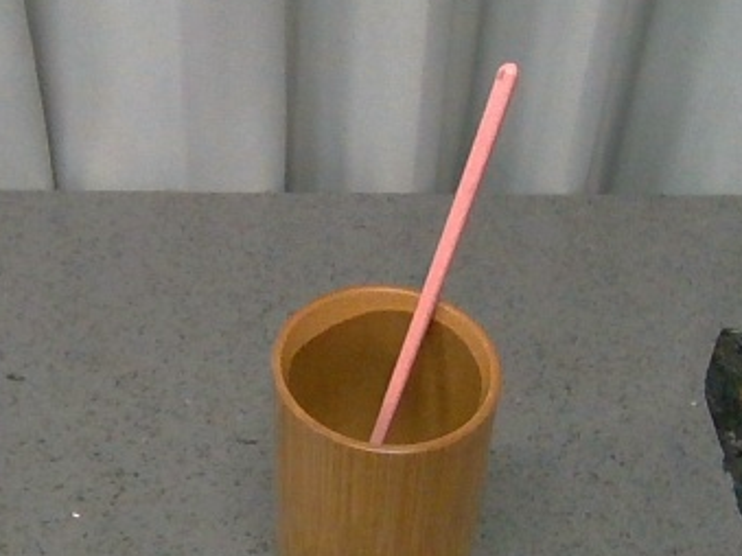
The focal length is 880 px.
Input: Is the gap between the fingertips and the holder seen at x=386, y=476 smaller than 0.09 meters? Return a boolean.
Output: false
